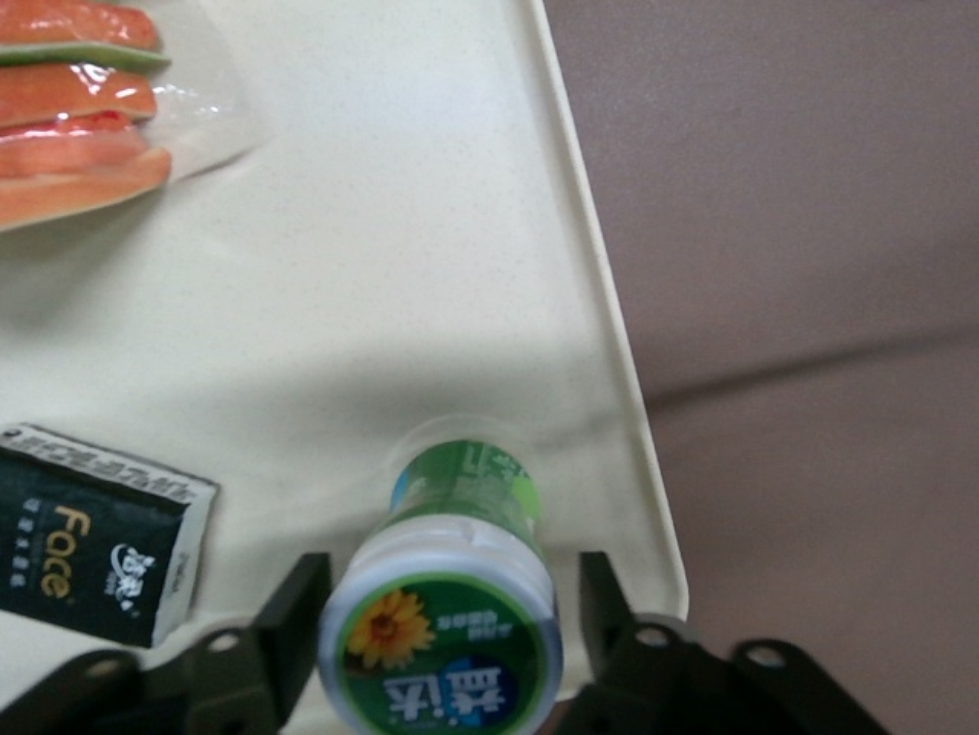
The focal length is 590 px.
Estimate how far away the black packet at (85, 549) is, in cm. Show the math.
Actual span: about 5.6 cm
Edge pixels: (64, 626), (113, 451)
Span in pixels = sqrt((113 - 64)^2 + (626 - 451)^2) = 182 px
Distance = focal length * actual span / span in pixels = 590 * 5.6 / 182 = 18.2 cm
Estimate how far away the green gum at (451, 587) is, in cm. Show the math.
Actual span: about 4.7 cm
Edge pixels: (335, 587), (552, 587)
Span in pixels = 552 - 335 = 217 px
Distance = focal length * actual span / span in pixels = 590 * 4.7 / 217 = 12.8 cm
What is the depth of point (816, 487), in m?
0.21
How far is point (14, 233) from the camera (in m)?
0.19
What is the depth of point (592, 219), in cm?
18.8
